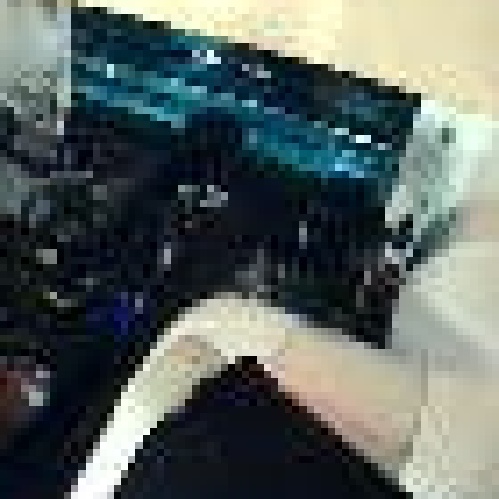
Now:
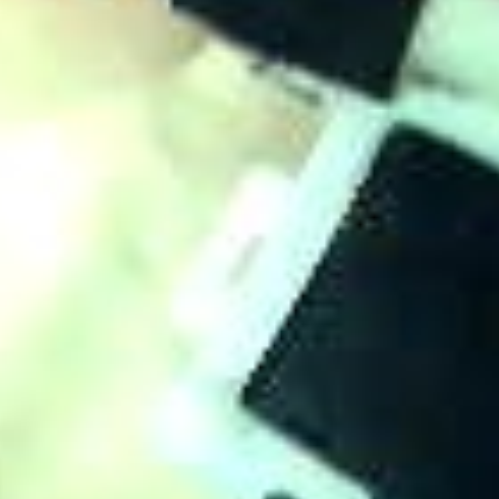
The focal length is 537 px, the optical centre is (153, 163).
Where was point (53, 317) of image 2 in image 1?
out of view
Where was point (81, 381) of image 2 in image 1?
out of view
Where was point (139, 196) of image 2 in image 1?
out of view
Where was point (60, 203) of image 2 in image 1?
out of view
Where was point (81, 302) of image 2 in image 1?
out of view
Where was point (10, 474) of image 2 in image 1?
out of view
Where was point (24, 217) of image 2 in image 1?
out of view
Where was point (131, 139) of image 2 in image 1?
out of view
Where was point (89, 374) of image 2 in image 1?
out of view
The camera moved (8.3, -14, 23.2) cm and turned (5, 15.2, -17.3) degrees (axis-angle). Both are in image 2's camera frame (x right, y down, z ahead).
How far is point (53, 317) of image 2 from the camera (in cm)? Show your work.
Match in image 1: out of view, so can't triangulate
Estimated depth ~ 9.7 cm
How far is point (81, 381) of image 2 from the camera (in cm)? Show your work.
Match in image 1: out of view, so can't triangulate
Estimated depth ~ 9.7 cm
